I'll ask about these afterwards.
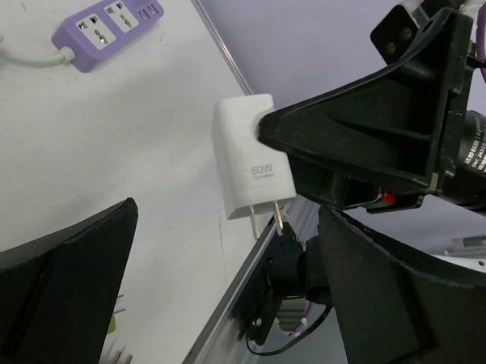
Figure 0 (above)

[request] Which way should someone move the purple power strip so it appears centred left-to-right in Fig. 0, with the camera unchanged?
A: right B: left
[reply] A
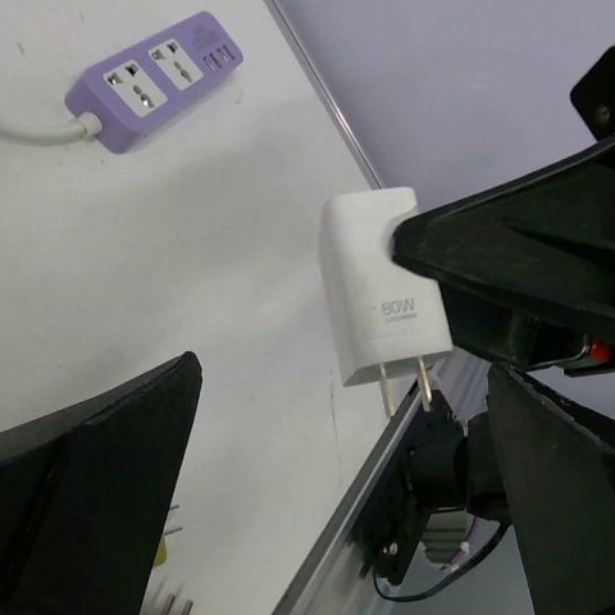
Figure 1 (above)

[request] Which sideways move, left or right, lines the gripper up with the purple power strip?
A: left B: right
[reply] A
